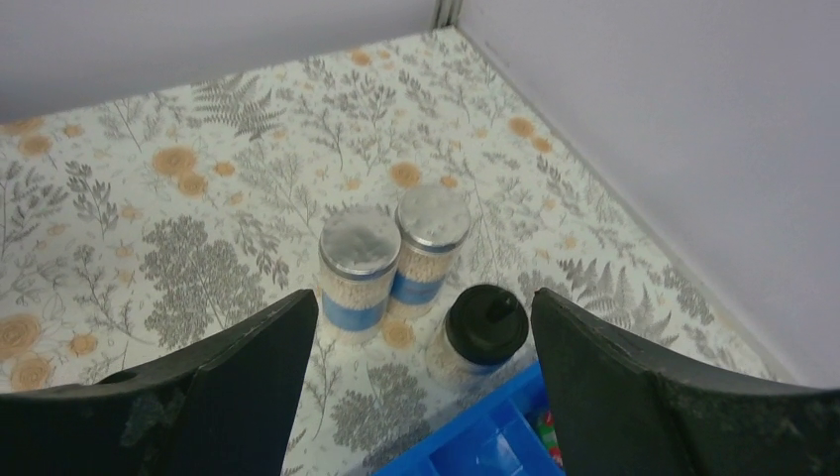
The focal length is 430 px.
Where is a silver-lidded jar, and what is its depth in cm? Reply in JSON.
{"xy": [360, 233], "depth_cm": 30.2}
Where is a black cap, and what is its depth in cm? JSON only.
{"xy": [485, 316], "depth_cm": 32.8}
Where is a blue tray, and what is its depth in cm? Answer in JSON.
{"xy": [485, 443], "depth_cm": 38.1}
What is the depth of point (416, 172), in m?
0.539
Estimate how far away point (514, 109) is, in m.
0.636
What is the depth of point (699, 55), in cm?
44.3
